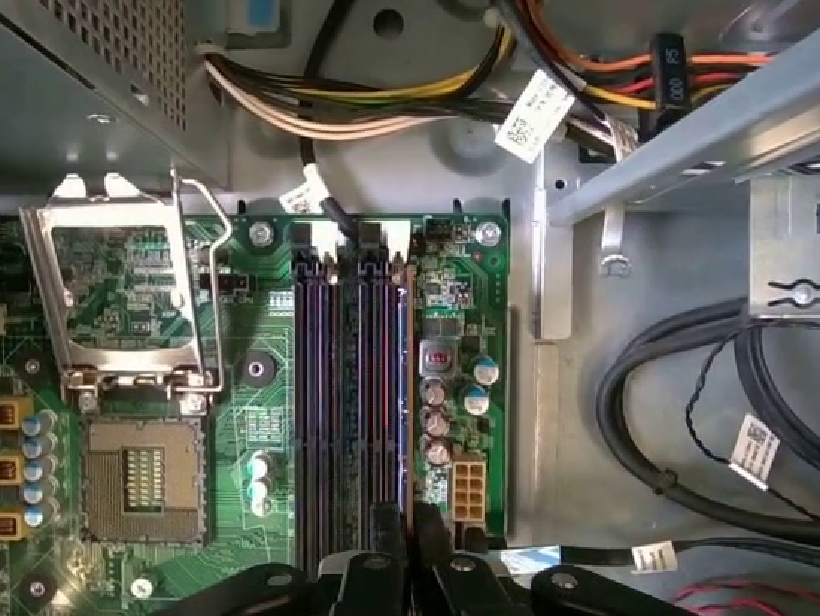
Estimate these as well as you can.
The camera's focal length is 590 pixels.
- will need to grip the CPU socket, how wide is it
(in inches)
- About 1.5 inches.
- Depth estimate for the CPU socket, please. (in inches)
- About 7.6 inches.
